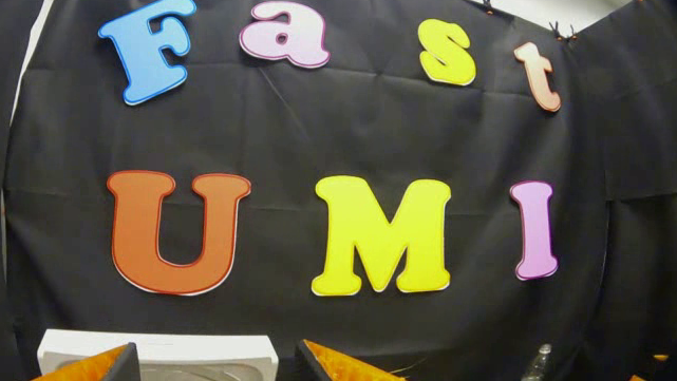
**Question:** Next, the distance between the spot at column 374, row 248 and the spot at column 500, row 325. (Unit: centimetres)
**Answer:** 43.4 cm.

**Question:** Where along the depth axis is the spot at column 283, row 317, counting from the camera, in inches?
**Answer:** 25.7 in.

